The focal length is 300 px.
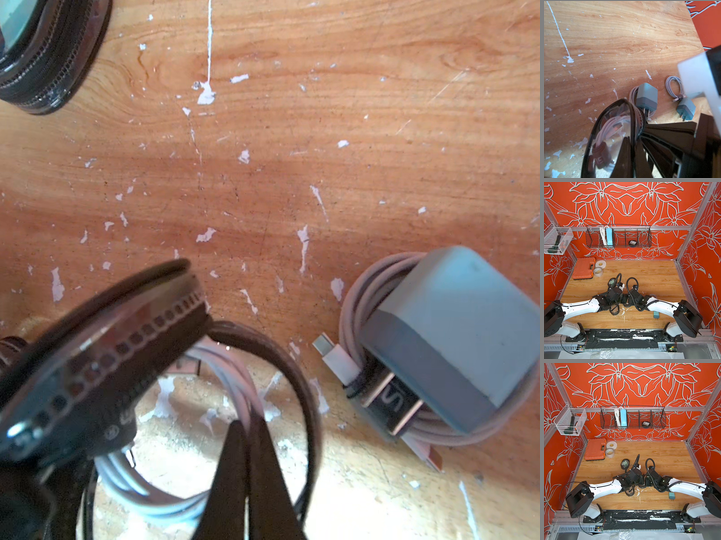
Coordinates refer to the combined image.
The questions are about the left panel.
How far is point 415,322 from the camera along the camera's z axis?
4.12 inches

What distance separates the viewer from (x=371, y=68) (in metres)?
0.152

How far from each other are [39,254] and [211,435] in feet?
0.494

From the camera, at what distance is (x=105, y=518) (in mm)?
157

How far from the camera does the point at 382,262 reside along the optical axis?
13.5cm

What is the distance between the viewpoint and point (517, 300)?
10.3 cm

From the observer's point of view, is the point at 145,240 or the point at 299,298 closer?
the point at 299,298

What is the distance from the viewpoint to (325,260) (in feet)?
0.484

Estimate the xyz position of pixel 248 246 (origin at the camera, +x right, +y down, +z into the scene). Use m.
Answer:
(-0.012, -0.012, 0.156)

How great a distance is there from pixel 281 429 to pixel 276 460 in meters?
0.073

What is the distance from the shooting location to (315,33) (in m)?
0.160

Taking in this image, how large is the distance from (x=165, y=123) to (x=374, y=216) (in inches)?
5.05

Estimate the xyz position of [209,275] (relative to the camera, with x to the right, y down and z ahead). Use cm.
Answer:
(-3.3, 0.3, 15.9)

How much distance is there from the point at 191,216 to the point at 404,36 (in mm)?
135

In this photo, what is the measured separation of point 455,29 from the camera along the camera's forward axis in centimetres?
14.6

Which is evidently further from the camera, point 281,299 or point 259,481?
point 281,299

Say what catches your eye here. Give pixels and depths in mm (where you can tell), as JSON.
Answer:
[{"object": "coiled white cable", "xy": [153, 496]}, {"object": "teal plug adapter", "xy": [457, 336], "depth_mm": 103}]

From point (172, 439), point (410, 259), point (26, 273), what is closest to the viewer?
point (410, 259)
